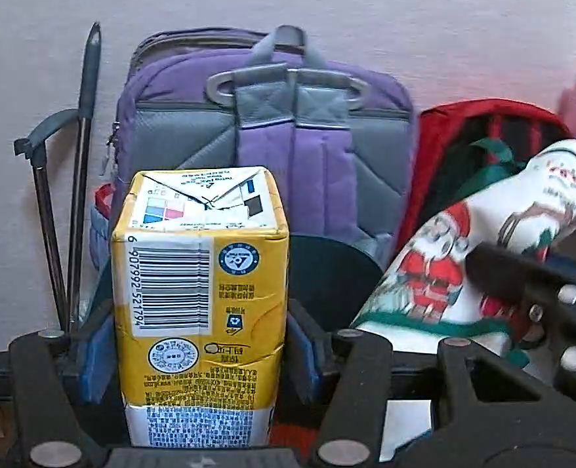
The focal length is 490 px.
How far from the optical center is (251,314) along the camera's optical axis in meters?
0.11

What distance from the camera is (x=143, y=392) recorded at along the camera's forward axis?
11.4 centimetres

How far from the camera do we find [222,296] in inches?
4.23

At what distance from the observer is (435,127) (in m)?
0.61

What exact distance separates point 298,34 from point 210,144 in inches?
5.05

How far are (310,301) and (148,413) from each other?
33.8 centimetres

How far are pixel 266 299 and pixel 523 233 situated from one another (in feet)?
0.33

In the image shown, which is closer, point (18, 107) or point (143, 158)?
point (143, 158)

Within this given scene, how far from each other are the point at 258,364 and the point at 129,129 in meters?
0.36

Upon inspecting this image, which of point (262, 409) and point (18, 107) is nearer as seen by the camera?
point (262, 409)

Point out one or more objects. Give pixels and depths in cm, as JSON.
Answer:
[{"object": "upright yellow cardboard drink carton", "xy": [199, 280], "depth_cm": 10.5}, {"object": "Christmas-print cloth bag", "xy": [468, 273], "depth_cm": 16.1}]

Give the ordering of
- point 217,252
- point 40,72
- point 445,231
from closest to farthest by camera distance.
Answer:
point 217,252, point 445,231, point 40,72

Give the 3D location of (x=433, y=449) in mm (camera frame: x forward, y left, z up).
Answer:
(64, -22, -31)

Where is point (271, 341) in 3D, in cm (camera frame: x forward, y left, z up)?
(11.4, 0.3, -2.5)

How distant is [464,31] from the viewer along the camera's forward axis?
0.59 meters

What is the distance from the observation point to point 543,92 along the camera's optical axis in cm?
65.1

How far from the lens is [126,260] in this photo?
4.10 inches

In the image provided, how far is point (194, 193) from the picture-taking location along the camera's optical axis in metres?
0.12
